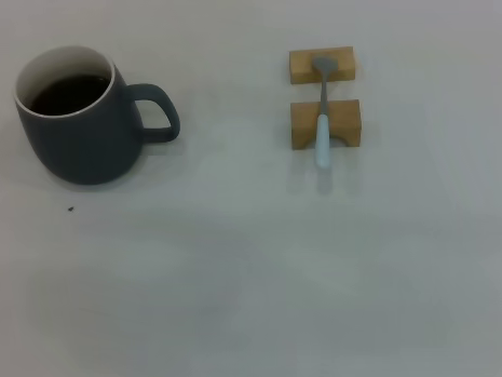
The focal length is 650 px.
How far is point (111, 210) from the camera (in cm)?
56.0
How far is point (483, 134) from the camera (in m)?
0.592
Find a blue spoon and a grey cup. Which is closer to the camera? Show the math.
Blue spoon: at (321, 112), depth ≈ 56.9 cm
Grey cup: at (80, 117), depth ≈ 50.6 cm
Comparison: 50.6 < 56.9
Answer: grey cup
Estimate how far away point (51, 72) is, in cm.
54.5
